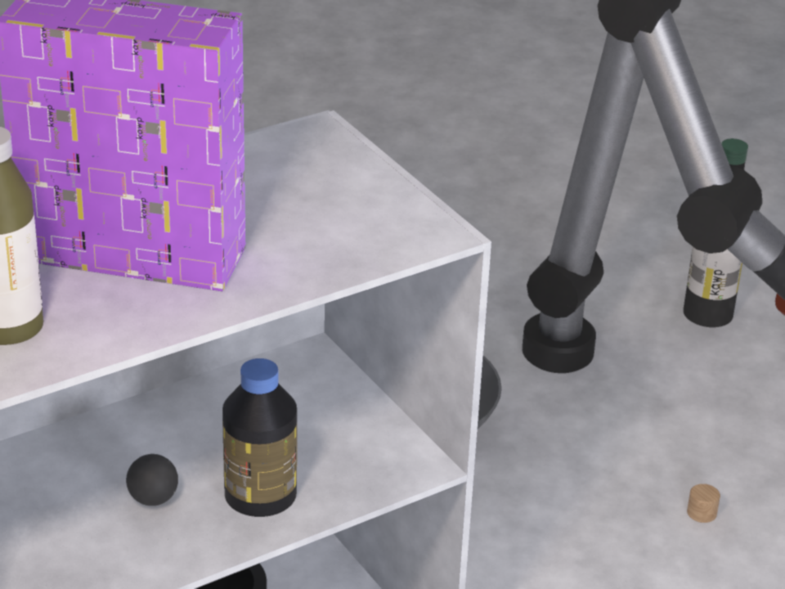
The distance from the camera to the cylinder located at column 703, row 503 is 187 cm.
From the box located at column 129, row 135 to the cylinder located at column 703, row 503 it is 82 cm.
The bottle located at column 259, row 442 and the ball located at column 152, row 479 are 10 cm apart.
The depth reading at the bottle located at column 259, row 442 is 147 cm.
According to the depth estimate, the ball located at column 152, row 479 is 150 cm from the camera.
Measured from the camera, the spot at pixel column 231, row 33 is 128 cm away.
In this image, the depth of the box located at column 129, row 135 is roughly 131 cm.
